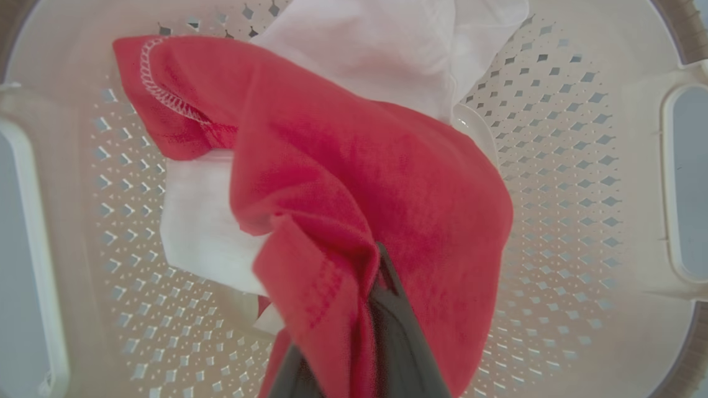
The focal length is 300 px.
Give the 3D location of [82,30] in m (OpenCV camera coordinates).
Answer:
(-0.140, -0.087, 0.158)

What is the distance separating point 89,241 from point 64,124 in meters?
0.064

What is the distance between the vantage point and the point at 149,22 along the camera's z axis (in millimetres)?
183

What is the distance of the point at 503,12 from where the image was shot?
180mm

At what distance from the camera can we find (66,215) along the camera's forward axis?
0.508 feet

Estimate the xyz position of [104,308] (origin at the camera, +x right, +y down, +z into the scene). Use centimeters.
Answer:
(-13.0, 5.7, 15.3)

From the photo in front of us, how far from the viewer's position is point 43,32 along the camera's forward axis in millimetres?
142

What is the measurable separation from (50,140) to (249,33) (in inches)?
5.05

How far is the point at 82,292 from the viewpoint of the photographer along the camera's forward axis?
5.75 inches

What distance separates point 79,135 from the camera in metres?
0.168

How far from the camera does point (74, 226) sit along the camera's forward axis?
0.157 m

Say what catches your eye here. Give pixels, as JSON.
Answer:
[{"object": "clothes", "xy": [359, 170]}]

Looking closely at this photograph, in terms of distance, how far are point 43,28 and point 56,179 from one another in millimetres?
71

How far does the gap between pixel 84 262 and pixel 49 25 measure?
0.116m

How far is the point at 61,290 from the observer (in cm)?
13.5
